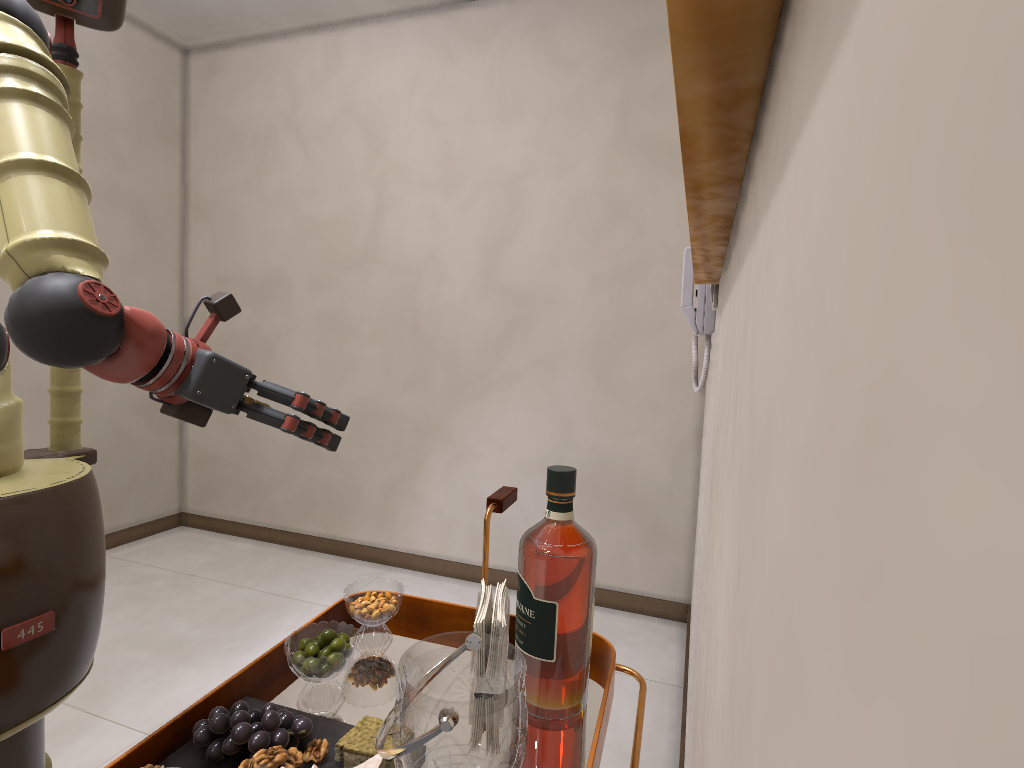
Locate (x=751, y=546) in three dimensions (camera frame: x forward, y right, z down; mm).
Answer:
(213, 92, 62)

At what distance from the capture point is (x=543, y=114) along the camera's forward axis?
2.359 meters

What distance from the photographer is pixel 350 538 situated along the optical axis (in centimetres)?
277.5

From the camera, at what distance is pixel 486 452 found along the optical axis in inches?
98.99

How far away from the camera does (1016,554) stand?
4.0cm

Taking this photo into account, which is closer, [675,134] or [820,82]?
[820,82]

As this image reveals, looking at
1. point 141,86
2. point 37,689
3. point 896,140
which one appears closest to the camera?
point 896,140

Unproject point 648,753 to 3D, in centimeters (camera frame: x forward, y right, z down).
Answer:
(150.6, 37.1, 100.6)

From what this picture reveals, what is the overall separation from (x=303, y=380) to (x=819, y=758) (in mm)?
2952

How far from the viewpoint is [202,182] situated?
2.979 m

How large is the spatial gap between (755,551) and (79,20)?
1.261 meters

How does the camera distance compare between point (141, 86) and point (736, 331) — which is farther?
point (141, 86)

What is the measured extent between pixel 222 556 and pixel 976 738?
315.5 centimetres

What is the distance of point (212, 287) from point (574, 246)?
1991 millimetres

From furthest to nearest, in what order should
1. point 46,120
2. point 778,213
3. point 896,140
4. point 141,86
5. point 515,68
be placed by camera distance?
point 141,86, point 515,68, point 46,120, point 778,213, point 896,140

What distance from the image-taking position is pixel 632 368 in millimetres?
2286

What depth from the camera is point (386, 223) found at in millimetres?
2627

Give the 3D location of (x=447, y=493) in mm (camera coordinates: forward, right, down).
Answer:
(2588, -302, 512)

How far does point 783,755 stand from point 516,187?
2.475 m

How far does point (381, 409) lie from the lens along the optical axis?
8.801ft

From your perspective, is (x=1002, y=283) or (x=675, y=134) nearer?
(x=1002, y=283)

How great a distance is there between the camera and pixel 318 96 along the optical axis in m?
2.718

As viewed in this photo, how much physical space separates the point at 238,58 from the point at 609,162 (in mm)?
2059
